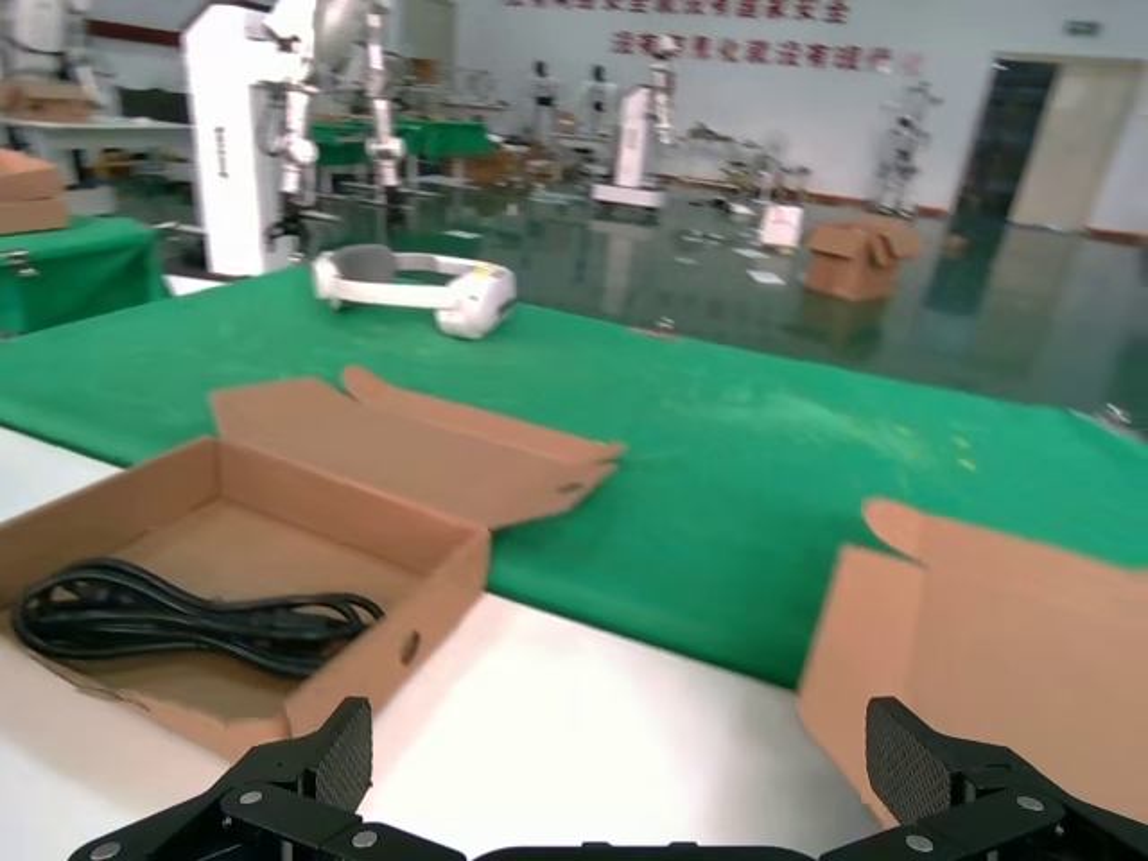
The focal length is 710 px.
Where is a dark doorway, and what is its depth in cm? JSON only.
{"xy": [1014, 135], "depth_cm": 510.8}
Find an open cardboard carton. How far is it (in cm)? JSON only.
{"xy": [860, 257], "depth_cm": 335.2}
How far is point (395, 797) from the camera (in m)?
0.328
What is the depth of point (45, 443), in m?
0.580
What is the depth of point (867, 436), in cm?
70.8
